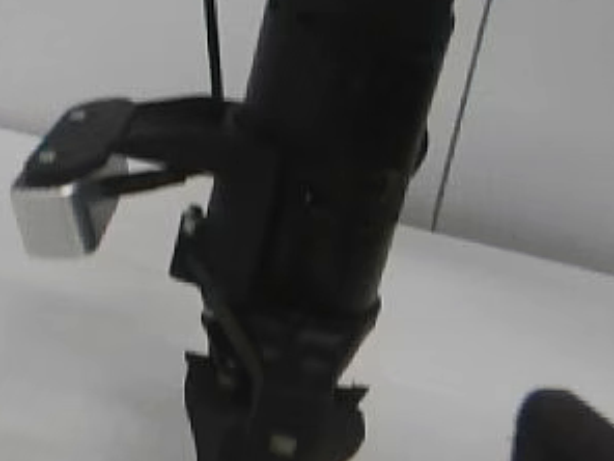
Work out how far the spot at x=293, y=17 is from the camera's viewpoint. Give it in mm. 261 millimeters
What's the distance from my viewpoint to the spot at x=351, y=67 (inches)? 10.1 inches
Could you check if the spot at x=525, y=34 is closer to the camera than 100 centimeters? Yes
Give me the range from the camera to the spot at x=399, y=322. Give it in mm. 514 millimeters
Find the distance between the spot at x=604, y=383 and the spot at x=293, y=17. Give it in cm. 31.3 centimeters
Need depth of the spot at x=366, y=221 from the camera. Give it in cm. 27.0 centimeters
